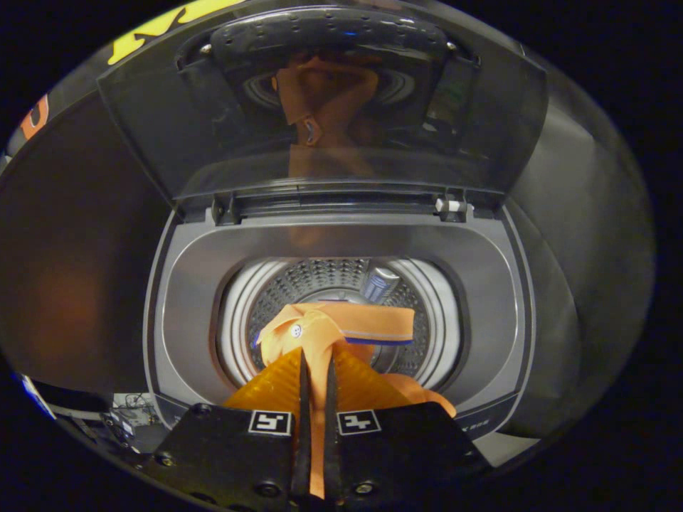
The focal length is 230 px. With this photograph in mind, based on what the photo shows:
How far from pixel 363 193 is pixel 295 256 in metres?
0.11

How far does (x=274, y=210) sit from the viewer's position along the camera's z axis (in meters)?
0.21

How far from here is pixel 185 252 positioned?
0.19 meters

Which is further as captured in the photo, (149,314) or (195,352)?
(195,352)

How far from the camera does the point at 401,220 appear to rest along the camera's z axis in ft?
0.67

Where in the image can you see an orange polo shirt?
(333,332)

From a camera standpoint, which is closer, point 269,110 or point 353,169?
point 269,110

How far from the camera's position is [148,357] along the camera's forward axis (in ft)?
0.43

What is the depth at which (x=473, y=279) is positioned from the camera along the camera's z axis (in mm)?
215

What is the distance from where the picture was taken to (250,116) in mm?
123

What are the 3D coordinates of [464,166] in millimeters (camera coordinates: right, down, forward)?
(109, -88, 164)

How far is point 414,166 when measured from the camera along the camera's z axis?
0.558ft

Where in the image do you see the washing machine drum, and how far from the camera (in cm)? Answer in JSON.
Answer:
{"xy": [427, 306], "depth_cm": 24.9}

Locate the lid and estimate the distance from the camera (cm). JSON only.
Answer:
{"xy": [321, 106], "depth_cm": 12.2}

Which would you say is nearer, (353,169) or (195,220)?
(353,169)

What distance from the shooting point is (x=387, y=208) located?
208 millimetres

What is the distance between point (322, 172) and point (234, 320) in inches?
8.11

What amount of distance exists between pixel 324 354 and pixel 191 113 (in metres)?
0.21

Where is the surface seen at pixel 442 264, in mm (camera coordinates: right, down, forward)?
(119, 11, 250)

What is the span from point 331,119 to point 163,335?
25.2 centimetres
